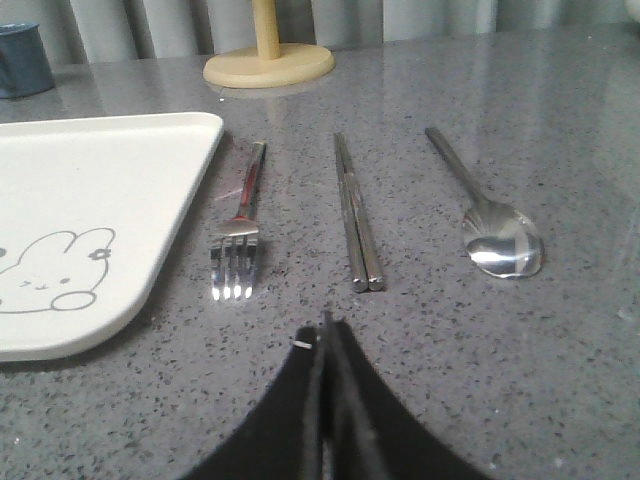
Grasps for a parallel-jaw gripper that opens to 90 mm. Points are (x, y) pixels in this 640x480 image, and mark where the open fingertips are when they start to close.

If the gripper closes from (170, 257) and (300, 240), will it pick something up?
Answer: No

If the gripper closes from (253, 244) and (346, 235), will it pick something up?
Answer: No

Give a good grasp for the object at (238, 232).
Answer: [[189, 262], [282, 246]]

